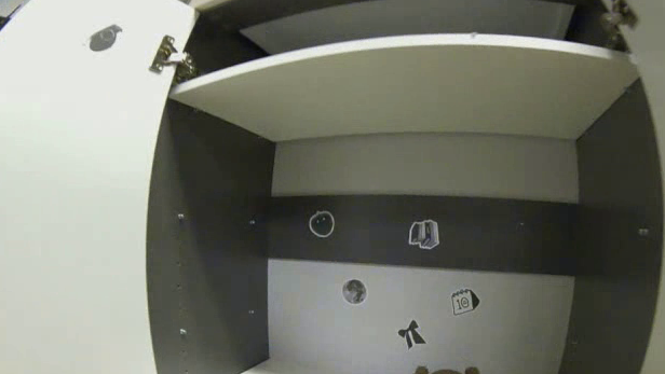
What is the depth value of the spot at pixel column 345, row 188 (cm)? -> 54.7
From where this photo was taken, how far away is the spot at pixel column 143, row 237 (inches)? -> 13.3
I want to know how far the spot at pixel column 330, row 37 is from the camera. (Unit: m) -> 0.538
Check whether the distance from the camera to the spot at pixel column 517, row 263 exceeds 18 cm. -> yes
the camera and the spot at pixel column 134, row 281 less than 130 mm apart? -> no
